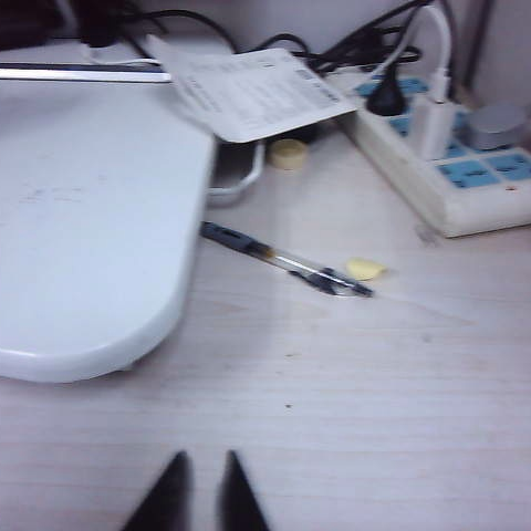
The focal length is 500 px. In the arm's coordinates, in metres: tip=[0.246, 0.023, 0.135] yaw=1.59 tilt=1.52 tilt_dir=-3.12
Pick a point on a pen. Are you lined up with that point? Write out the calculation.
Pen: pixel (283, 260)
Where the gripper would land if it went straight down: below the picture
Error right in the picture ≈ 0.022 m
Error up in the picture ≈ 0.220 m
Picture right, in the arm's axes = (cos(yaw), sin(yaw)) = (cos(1.59), sin(1.59)) = (-0.019, 1.000)
Picture up, in the arm's axes = (-sin(yaw), cos(yaw)) = (-1.000, -0.019)
Move = error right · picture right + error up · picture up = 0.022 · (-0.019, 1.000) + 0.220 · (-1.000, -0.019) = (-0.220, 0.018) m
Target = tip + move = (0.246, 0.023) + (-0.220, 0.018) = (0.026, 0.041) m
Length of the move = √((-0.220)² + 0.018²) = 0.221 m
Lined up (within 0.02 m)? 0.221 ≥ 0.02, so no
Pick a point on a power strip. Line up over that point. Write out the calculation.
Power strip: pixel (459, 176)
Where the gripper would land if it went straight down: below the picture
Error right in the picture ≈ 0.146 m
Error up in the picture ≈ 0.274 m
Picture right, in the arm's axes = (cos(yaw), sin(yaw)) = (cos(1.59), sin(1.59)) = (-0.019, 1.000)
Picture up, in the arm's axes = (-sin(yaw), cos(yaw)) = (-1.000, -0.019)
Move = error right · picture right + error up · picture up = 0.146 · (-0.019, 1.000) + 0.274 · (-1.000, -0.019) = (-0.277, 0.141) m
Target = tip + move = (0.246, 0.023) + (-0.277, 0.141) = (-0.031, 0.164) m
Length of the move = √((-0.277)² + 0.141²) = 0.311 m
Lined up already (within 0.02 m)? 0.311 ≥ 0.02, so no
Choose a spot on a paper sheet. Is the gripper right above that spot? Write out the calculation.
Paper sheet: pixel (249, 94)
Where the gripper would land if it went straight down: below the picture
Error right in the picture ≈ -0.003 m
Error up in the picture ≈ 0.355 m
Picture right, in the arm's axes = (cos(yaw), sin(yaw)) = (cos(1.59), sin(1.59)) = (-0.019, 1.000)
Picture up, in the arm's axes = (-sin(yaw), cos(yaw)) = (-1.000, -0.019)
Move = error right · picture right + error up · picture up = -0.003 · (-0.019, 1.000) + 0.355 · (-1.000, -0.019) = (-0.355, -0.010) m
Target = tip + move = (0.246, 0.023) + (-0.355, -0.010) = (-0.109, 0.013) m
Length of the move = √((-0.355)² + (-0.010)²) = 0.355 m
Lined up (within 0.02 m)? 0.355 ≥ 0.02, so no
